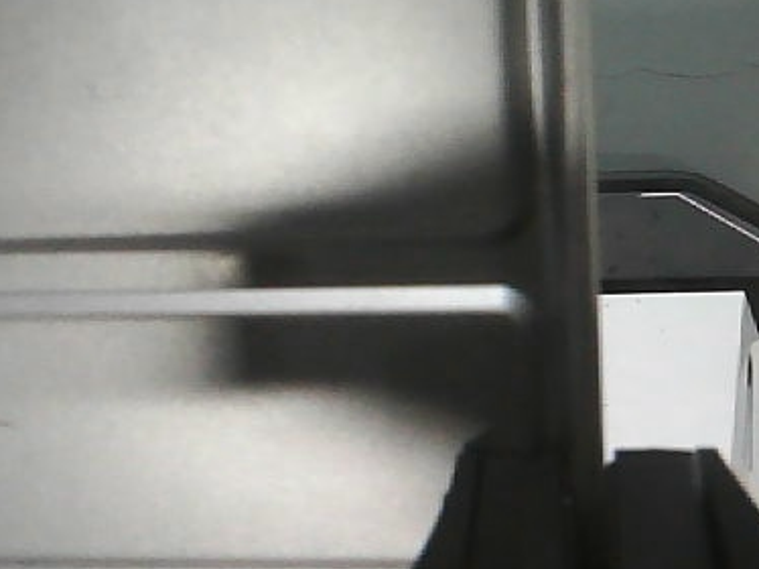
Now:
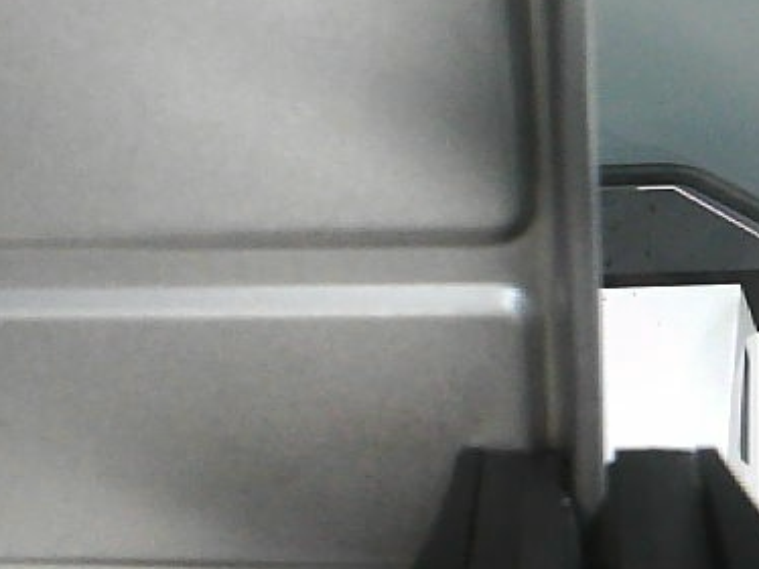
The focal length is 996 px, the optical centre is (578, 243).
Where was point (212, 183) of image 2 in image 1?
[211, 182]
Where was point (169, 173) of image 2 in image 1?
[170, 172]
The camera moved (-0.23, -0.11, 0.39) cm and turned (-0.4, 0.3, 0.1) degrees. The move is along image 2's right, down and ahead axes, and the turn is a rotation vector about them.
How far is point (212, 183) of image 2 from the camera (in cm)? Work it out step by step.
Match in image 1: (211, 182)
Lens distortion: small
Corrected for the turn = (211, 182) rotated by (0.4, -0.3, -0.1) degrees = (205, 176)
Parallax in x = 205 - 212 = -7 px, too small to triangulate
Depth ≈ 11.2 cm
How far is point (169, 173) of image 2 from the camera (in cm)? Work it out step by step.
Match in image 1: (170, 172)
Lens distortion: small
Corrected for the turn = (170, 172) rotated by (0.4, -0.3, -0.1) degrees = (164, 166)
Parallax in y = 166 - 173 = -7 px, too small to triangulate
Depth ≈ 11.2 cm
